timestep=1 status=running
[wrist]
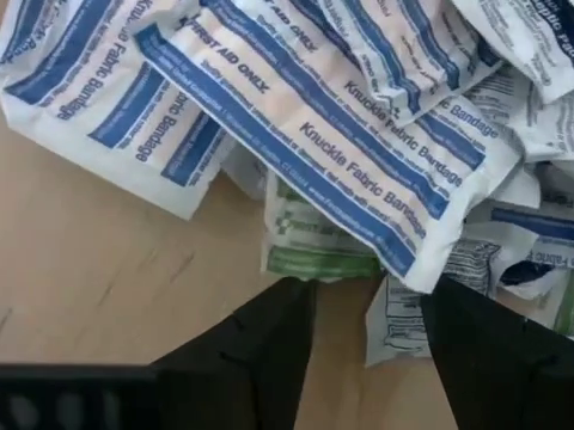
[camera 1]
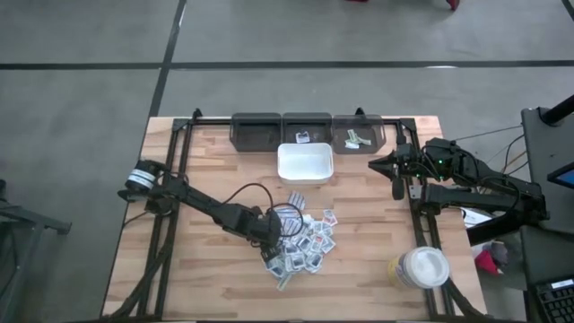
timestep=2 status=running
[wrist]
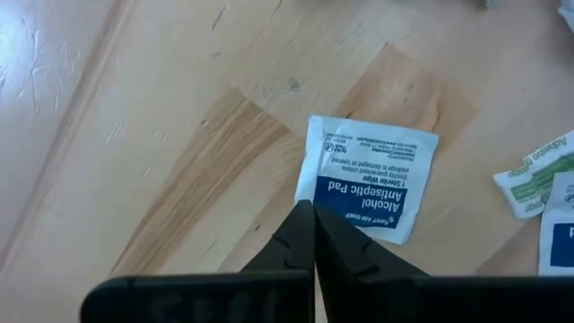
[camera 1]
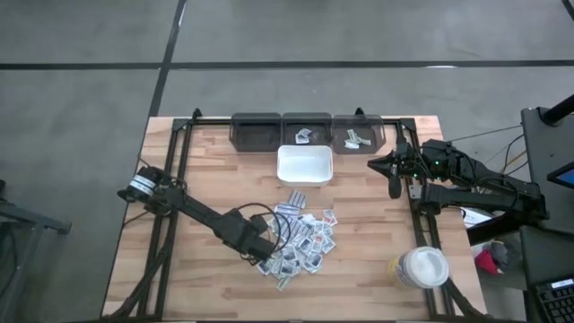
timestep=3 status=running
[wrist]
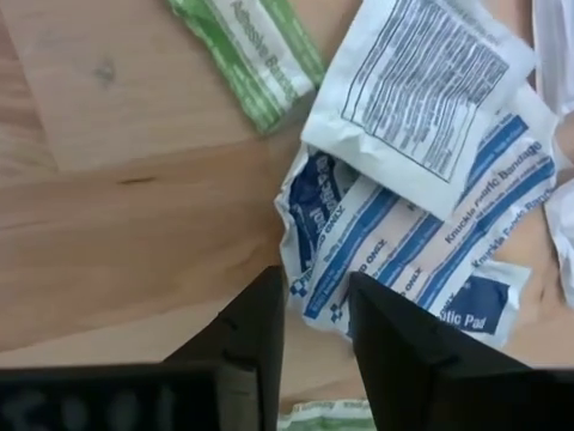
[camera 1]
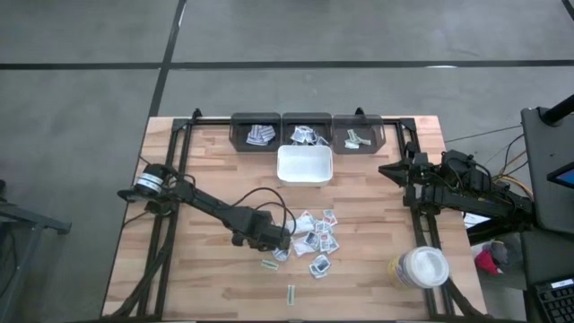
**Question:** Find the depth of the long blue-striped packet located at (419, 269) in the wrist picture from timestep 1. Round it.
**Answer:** 0.08 m

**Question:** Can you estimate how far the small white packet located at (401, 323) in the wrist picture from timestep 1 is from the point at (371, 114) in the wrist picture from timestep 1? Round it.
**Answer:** 0.06 m

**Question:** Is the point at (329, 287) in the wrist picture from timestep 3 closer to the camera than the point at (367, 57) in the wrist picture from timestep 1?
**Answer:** no

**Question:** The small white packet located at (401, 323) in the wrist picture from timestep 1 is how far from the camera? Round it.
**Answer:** 0.10 m

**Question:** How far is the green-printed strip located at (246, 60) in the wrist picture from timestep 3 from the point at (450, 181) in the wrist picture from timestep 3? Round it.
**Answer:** 0.06 m

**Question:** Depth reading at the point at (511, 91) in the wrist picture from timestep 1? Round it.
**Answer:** 0.09 m

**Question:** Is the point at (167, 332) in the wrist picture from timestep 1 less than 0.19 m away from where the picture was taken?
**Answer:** yes

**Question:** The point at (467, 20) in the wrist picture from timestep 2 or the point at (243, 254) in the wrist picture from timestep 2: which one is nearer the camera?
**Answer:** the point at (467, 20) in the wrist picture from timestep 2

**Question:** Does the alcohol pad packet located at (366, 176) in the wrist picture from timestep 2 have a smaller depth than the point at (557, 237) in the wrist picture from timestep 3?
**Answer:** yes

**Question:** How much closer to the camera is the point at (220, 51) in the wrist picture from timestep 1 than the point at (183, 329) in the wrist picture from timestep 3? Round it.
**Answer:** 0.04 m

